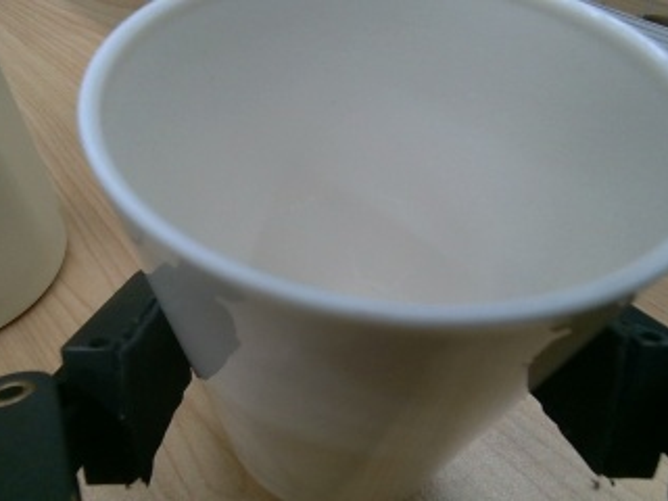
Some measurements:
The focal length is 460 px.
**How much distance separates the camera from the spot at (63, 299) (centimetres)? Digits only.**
14.7

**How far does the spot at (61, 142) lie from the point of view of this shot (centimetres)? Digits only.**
19.6

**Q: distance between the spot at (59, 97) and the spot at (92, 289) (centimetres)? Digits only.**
12.5

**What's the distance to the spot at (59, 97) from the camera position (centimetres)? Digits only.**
21.8

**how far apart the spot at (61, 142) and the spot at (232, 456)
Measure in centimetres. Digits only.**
15.9

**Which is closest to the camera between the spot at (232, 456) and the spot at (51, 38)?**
spot at (232, 456)

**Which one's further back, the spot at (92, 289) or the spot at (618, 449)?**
spot at (92, 289)

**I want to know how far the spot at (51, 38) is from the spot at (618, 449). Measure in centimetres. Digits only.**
31.6

